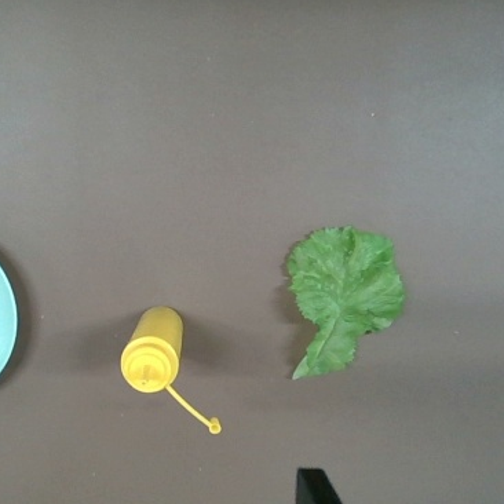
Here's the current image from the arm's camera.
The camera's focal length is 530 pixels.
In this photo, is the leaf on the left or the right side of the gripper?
right
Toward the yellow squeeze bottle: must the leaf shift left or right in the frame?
left
